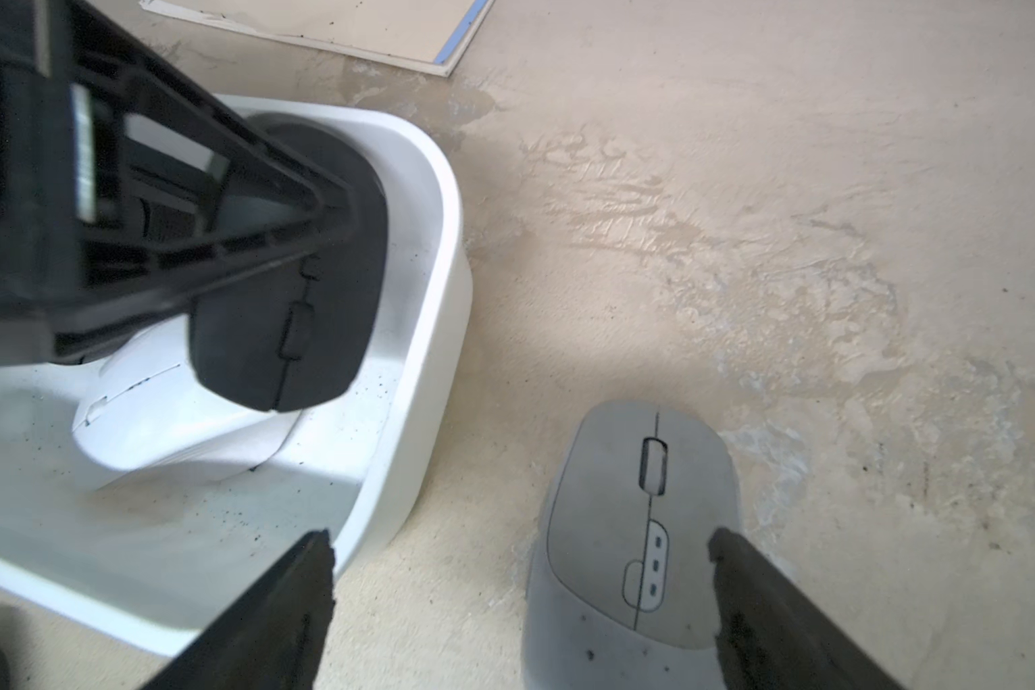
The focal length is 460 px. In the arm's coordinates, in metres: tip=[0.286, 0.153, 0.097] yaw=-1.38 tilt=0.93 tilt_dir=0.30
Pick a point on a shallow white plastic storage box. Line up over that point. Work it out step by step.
Shallow white plastic storage box: pixel (342, 474)
Going straight down, the gripper lands at: (546, 558)
Gap right in the picture ≈ -0.089 m
Gap up in the picture ≈ 0.027 m
Picture right, in the arm's axes = (cos(yaw), sin(yaw)) = (cos(-1.38), sin(-1.38)) = (0.190, -0.982)
Picture up, in the arm's axes = (-sin(yaw), cos(yaw)) = (0.982, 0.190)
Move = gap right × picture right + gap up × picture up = -0.089 × (0.190, -0.982) + 0.027 × (0.982, 0.190) = (0.010, 0.093) m
New position = tip + move = (0.286, 0.153) + (0.010, 0.093) = (0.296, 0.246) m
Length of the move = √(0.010² + 0.093²) = 0.094 m
Lined up to begin with (within 0.02 m)? 0.094 ≥ 0.02, so no
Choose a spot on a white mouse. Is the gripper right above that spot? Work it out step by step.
White mouse: pixel (148, 418)
Going straight down, the gripper lands at: (546, 558)
Gap right in the picture ≈ -0.160 m
Gap up in the picture ≈ 0.043 m
Picture right, in the arm's axes = (cos(yaw), sin(yaw)) = (cos(-1.38), sin(-1.38)) = (0.190, -0.982)
Picture up, in the arm's axes = (-sin(yaw), cos(yaw)) = (0.982, 0.190)
Move = gap right × picture right + gap up × picture up = -0.160 × (0.190, -0.982) + 0.043 × (0.982, 0.190) = (0.012, 0.165) m
New position = tip + move = (0.286, 0.153) + (0.012, 0.165) = (0.298, 0.318) m
Length of the move = √(0.012² + 0.165²) = 0.165 m
Lined up (within 0.02 m)? 0.165 ≥ 0.02, so no
